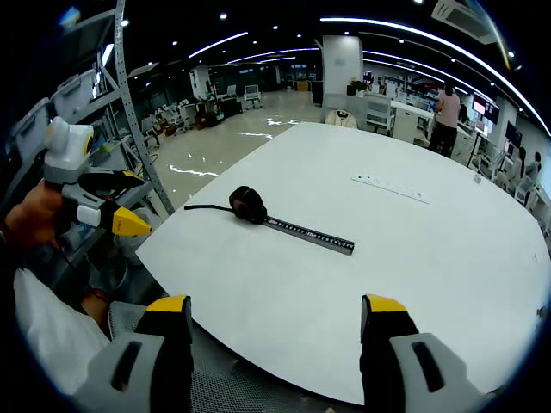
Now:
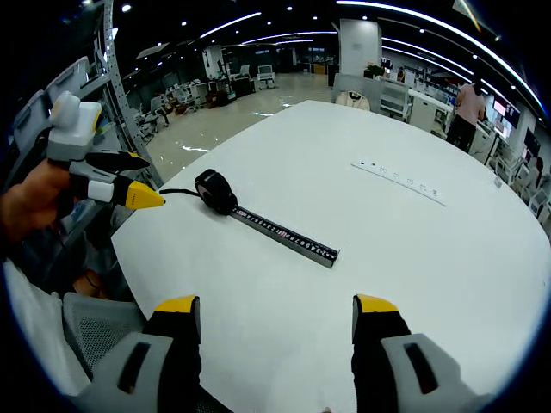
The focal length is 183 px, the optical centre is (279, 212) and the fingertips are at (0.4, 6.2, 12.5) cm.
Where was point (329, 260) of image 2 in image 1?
[349, 249]
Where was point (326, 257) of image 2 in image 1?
[346, 247]
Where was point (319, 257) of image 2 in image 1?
[341, 248]
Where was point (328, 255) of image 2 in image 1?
[347, 246]
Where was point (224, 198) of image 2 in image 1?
[257, 210]
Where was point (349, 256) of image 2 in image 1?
[364, 246]
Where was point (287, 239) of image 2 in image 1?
[314, 238]
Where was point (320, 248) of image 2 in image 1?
[341, 241]
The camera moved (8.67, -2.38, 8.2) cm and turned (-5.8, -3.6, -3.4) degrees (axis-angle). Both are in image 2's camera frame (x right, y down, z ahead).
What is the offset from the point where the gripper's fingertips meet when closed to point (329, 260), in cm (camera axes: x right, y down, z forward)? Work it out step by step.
Same point in image 1: (349, 249)
Lens distortion: too large to triangulate
Depth ≈ 27.0 cm
Right of the camera ≈ 7.8 cm
Down from the camera ≈ 7.5 cm
From the fingertips = (right, down, depth) - fingertips = (7.8, 7.5, 27.0) - (0.4, 6.2, 12.5) = (7.4, 1.3, 14.5) cm
Between the fingers? no
